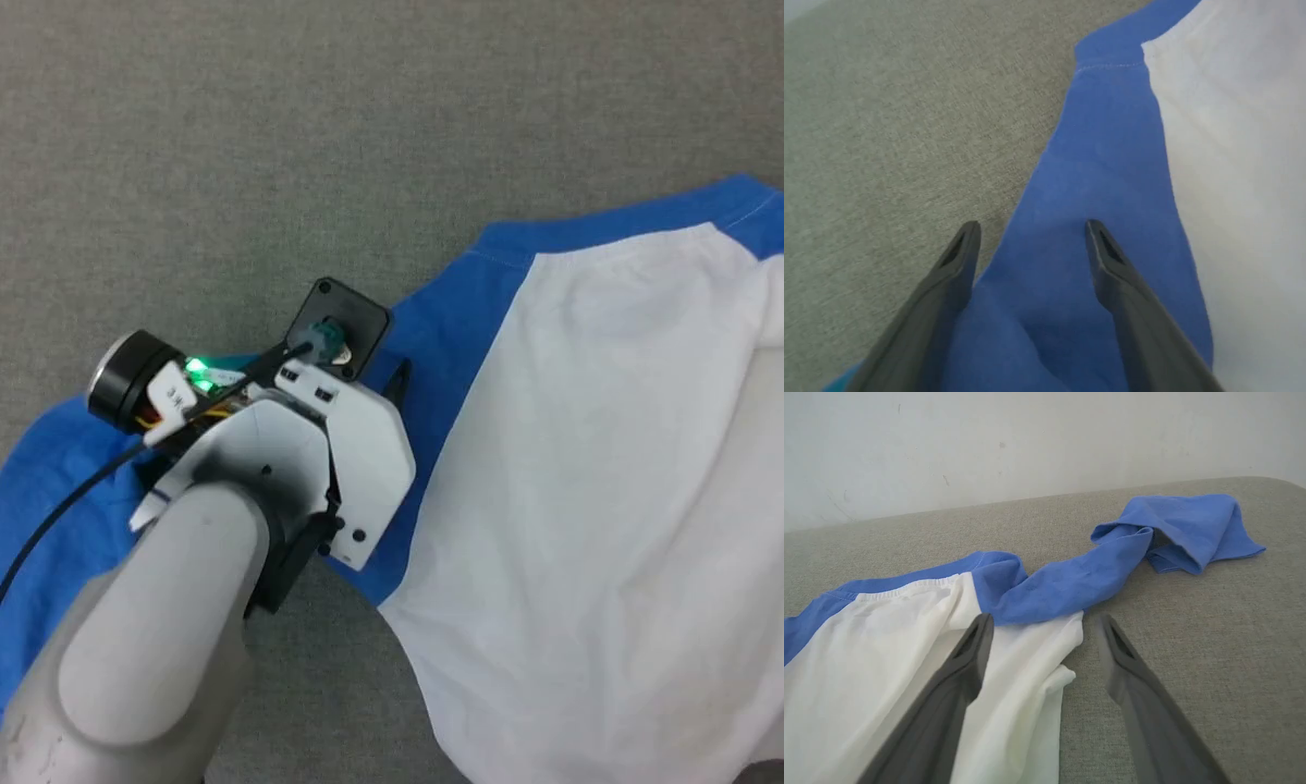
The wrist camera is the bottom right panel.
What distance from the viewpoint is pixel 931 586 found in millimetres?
259

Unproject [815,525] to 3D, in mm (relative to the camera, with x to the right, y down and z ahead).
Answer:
(-527, -144, 614)

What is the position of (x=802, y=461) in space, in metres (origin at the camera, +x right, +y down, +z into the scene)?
(-0.466, -0.242, 0.514)

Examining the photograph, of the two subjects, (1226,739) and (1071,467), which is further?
(1071,467)

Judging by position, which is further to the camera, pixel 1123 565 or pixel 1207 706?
pixel 1123 565

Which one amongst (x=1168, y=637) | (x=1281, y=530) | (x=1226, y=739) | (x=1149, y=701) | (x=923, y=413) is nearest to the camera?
(x=1149, y=701)

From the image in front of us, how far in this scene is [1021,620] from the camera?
0.21 meters

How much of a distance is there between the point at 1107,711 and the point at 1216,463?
494mm

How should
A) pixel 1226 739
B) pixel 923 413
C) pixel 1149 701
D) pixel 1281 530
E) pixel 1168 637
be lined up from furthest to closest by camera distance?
pixel 923 413 > pixel 1281 530 > pixel 1168 637 > pixel 1226 739 > pixel 1149 701

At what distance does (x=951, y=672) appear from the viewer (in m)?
0.08

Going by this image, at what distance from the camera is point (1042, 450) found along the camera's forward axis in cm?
47.7

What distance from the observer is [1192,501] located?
0.27 meters

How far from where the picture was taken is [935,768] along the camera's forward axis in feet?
0.19

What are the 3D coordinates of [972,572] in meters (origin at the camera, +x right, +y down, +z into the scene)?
(-0.059, -0.012, 0.220)

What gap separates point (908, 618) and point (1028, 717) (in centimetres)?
14.4

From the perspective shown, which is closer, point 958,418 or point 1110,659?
point 1110,659

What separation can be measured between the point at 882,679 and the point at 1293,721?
276 millimetres

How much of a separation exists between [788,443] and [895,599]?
1.608ft

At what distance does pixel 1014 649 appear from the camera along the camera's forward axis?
7.65 inches

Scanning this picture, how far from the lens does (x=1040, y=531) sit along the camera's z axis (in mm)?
321

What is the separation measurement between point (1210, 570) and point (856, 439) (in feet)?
1.95

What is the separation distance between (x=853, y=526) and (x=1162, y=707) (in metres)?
0.48

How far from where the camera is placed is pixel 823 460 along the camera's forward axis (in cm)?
51.1
